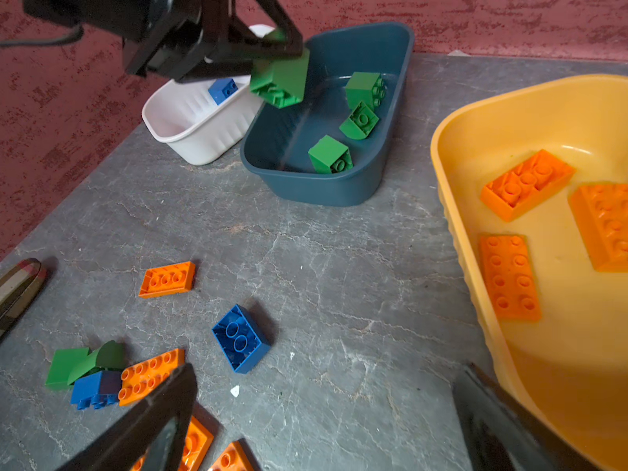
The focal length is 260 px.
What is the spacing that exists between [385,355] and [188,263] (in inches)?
9.29

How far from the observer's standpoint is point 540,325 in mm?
193

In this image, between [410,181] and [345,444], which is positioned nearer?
[345,444]

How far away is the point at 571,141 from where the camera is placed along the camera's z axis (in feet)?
0.78

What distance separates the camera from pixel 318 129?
369mm

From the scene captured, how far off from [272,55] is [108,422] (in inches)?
13.62

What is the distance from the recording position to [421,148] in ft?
1.00

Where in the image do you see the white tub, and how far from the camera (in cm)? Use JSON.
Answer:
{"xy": [193, 142], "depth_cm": 37.1}

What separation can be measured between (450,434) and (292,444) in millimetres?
118

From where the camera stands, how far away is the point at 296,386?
231 millimetres

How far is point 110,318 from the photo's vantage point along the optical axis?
1.088ft

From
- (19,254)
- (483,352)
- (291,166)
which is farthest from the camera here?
(19,254)

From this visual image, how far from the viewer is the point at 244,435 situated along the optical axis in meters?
0.23

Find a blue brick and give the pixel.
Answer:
[222, 89]

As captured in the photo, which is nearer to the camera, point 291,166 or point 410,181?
point 410,181

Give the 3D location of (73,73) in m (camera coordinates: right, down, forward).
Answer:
(-0.443, -0.281, 0.495)

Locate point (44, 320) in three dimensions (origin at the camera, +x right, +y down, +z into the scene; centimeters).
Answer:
(-35.8, 10.5, 36.6)

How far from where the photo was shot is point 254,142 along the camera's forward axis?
315mm

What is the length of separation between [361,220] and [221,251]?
173 millimetres

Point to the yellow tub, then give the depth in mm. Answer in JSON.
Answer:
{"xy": [455, 227], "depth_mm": 183}
